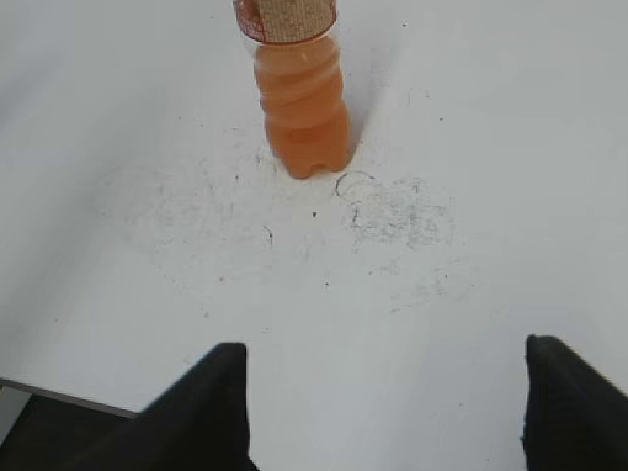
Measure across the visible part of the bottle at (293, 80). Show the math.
Real size ~ 5.3 cm
Edges: (257, 85), (341, 75)
Apparent size = sqrt((341 - 257)**2 + (85 - 75)**2) = 85 px
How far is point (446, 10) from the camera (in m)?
0.549
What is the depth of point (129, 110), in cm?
48.4
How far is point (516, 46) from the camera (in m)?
0.517
